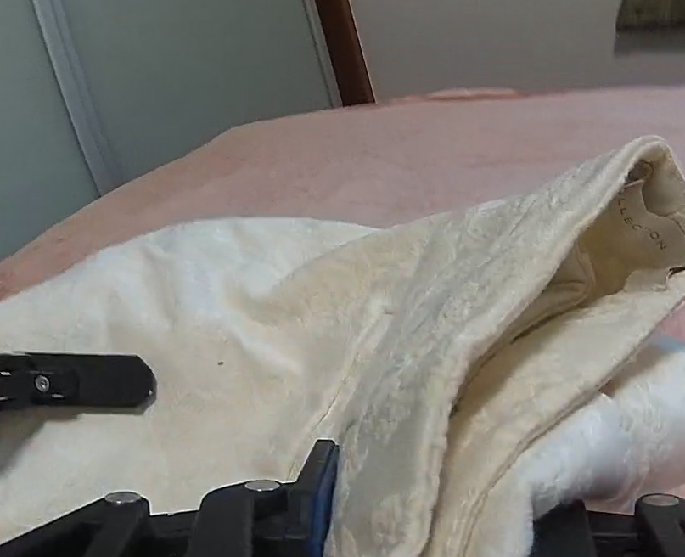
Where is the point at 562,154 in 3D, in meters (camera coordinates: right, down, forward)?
(0.185, -0.108, 0.513)

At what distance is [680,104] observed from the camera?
56.1 cm

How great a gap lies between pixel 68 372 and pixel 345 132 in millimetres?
612

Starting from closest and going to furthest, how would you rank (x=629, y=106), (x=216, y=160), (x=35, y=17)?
(x=629, y=106)
(x=216, y=160)
(x=35, y=17)

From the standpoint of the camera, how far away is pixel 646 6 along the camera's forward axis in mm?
1216

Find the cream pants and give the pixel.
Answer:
(313, 316)

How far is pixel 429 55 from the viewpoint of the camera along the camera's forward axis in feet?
5.445

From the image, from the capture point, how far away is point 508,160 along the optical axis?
20.99 inches

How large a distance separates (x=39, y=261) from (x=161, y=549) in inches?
25.15

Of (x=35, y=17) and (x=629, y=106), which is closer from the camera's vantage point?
(x=629, y=106)

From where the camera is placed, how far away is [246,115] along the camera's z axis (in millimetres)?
1527

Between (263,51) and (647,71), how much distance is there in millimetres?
949

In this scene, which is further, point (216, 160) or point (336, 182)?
point (216, 160)

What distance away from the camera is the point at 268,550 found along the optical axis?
9.1 centimetres

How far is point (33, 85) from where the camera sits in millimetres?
1050

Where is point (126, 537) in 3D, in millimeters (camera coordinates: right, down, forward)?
(-30, 35, 78)

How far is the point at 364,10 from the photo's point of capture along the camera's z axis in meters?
1.702

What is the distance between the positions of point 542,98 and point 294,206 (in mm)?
327
